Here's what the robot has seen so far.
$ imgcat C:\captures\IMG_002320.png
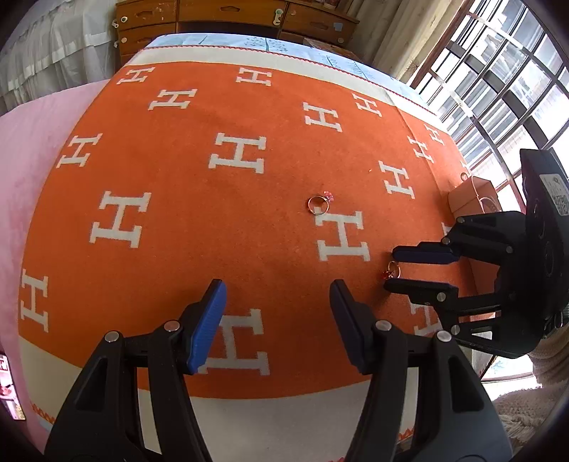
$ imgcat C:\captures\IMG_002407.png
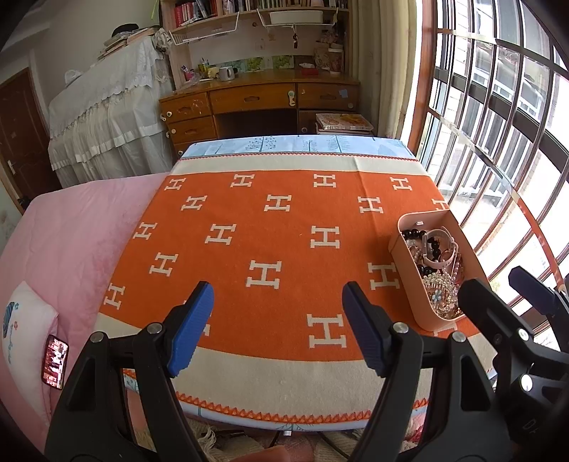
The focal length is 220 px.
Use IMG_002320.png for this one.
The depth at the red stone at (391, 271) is 6.4 inches.
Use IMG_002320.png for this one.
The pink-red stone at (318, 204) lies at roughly 6.9 inches from the camera.
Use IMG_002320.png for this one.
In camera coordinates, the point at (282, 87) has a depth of 9.7 inches.
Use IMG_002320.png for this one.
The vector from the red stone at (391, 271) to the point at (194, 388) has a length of 6.8 inches.
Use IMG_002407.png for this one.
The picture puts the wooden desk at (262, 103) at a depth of 42.7 inches.
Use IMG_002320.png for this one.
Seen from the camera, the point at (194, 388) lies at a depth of 3.9 inches.
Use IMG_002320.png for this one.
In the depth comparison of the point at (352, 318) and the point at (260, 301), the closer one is the point at (352, 318).
